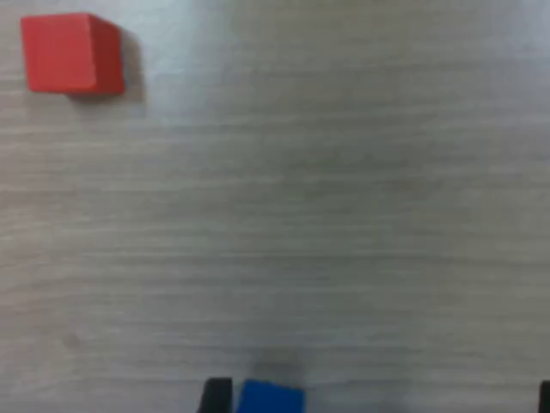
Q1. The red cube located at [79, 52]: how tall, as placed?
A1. Approximately 26 millimeters

